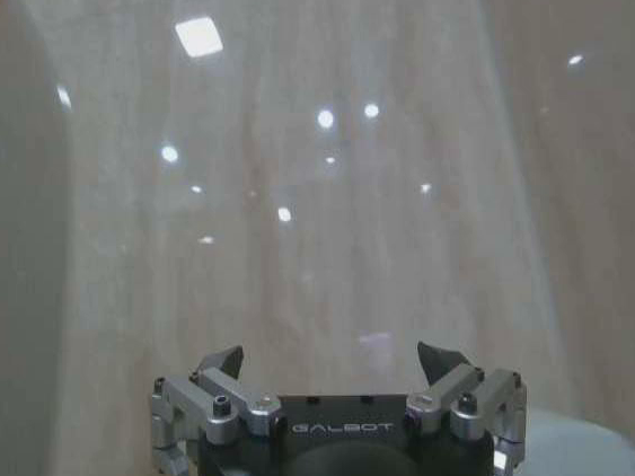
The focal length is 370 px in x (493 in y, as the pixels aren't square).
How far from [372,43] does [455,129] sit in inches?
5.75

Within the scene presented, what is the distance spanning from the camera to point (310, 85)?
0.52 meters

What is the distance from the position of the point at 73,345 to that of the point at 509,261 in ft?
2.04

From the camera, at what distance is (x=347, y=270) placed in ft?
1.62

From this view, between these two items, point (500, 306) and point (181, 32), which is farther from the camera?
point (181, 32)

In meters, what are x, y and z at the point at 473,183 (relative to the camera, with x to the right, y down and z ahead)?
(0.198, -0.052, 0.460)

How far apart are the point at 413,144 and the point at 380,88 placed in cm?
7.5

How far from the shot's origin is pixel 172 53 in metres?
0.57

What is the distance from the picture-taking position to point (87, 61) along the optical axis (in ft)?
1.95

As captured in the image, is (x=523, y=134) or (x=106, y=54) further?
(x=106, y=54)

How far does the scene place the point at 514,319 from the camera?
0.44 metres

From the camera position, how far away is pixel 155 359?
515 mm

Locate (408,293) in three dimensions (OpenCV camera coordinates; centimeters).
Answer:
(12.1, 5.6, 47.9)

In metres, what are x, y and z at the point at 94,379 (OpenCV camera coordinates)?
(-0.328, 0.156, 0.525)

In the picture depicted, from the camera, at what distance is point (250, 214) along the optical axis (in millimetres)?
524

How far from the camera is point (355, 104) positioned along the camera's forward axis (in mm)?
506

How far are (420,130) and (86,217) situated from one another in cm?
52.7

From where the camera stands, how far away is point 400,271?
0.48 m

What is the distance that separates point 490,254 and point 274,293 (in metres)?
0.28

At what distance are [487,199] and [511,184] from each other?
34mm
